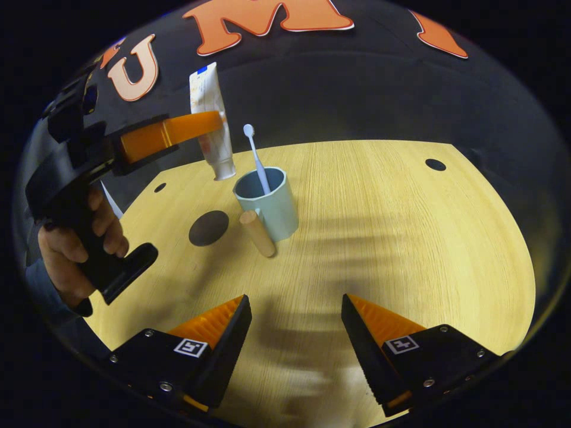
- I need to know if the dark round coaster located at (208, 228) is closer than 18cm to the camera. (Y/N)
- N.
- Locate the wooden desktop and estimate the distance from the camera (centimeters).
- (385, 226), 25.4cm
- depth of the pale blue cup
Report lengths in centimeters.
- Roughly 22.9cm.
